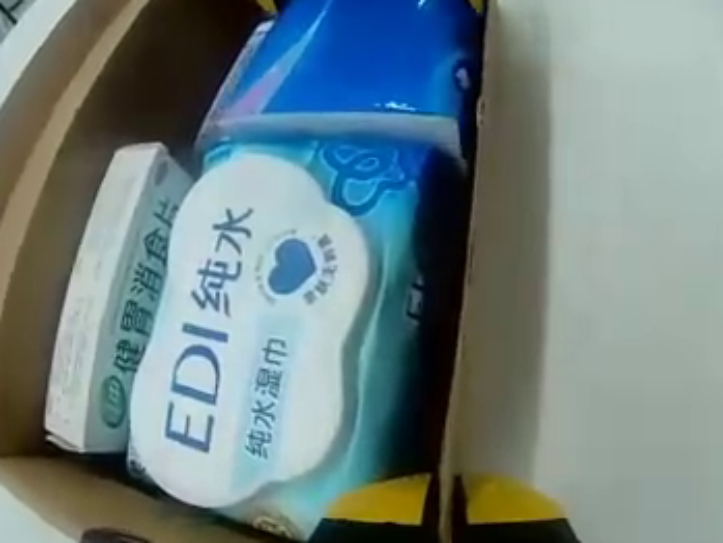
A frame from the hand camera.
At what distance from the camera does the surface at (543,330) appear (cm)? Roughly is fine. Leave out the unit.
16

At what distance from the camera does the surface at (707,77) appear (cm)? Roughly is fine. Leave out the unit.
17

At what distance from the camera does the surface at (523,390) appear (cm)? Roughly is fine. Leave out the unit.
15

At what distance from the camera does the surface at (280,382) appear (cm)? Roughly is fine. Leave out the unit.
11

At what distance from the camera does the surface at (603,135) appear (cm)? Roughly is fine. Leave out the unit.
18

